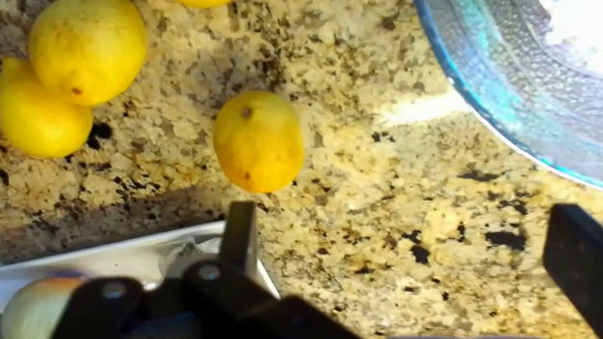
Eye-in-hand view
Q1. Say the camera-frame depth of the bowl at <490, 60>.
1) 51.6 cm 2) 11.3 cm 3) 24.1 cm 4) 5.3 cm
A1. 3

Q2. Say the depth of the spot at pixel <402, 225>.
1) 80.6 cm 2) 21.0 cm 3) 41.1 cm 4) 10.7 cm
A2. 3

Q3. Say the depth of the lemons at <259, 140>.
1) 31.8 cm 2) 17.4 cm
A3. 1

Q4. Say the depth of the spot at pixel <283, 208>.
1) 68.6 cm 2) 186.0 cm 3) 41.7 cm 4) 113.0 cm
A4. 3

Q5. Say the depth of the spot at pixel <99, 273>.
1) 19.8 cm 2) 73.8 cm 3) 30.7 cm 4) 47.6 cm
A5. 4

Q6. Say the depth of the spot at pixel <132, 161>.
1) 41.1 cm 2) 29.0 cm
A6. 1

